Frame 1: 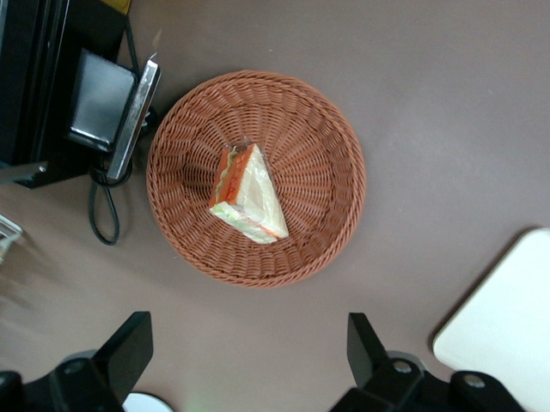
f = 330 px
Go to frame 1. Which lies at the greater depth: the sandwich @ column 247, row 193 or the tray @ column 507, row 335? tray
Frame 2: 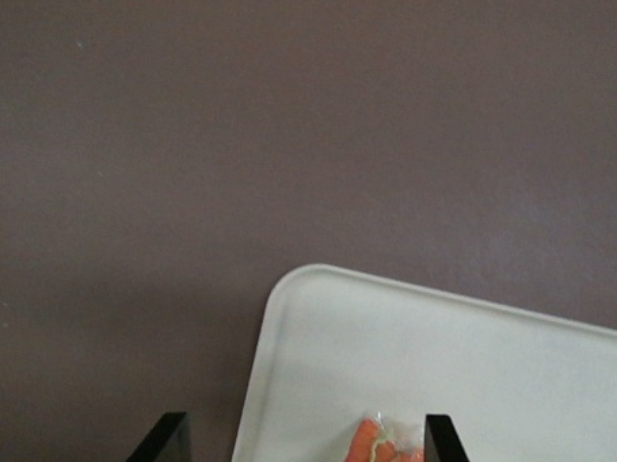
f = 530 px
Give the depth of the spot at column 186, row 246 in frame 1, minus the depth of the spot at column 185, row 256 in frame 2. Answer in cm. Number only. 12.2
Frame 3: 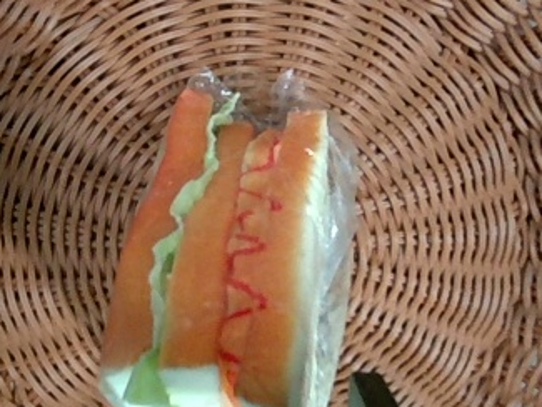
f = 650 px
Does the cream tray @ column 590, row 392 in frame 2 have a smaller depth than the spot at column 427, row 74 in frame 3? no
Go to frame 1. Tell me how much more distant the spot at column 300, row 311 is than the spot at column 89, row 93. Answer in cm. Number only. 13.7
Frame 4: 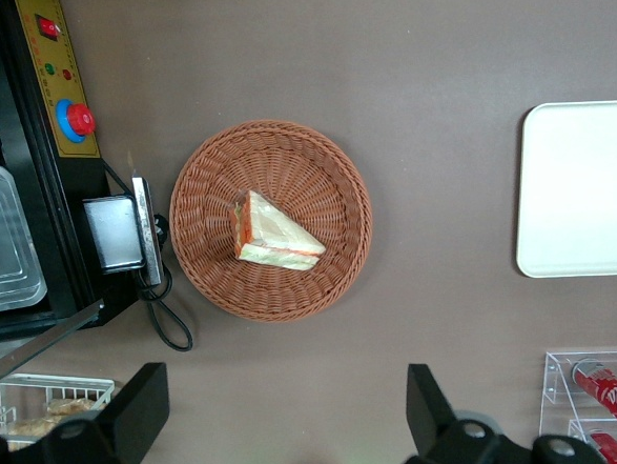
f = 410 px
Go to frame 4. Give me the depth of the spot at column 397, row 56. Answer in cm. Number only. 59.2
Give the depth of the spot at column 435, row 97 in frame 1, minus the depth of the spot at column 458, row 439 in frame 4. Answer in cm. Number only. 35.2
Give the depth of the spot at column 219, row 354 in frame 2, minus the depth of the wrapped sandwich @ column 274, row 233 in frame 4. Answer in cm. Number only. -19.7
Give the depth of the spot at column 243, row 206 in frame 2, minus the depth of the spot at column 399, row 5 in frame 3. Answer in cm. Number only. 11.5
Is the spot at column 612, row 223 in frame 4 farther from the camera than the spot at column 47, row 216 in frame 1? yes
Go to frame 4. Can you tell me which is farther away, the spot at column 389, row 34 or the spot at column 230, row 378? spot at column 230, row 378
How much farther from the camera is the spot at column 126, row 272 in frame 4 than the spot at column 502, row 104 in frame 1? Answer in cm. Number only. 18.9
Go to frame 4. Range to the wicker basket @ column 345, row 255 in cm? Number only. 61.4
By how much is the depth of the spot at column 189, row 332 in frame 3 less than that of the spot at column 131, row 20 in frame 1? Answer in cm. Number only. 30.8
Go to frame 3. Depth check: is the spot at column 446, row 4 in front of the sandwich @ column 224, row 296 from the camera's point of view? no
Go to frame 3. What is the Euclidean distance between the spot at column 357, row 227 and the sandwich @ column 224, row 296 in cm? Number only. 10.8
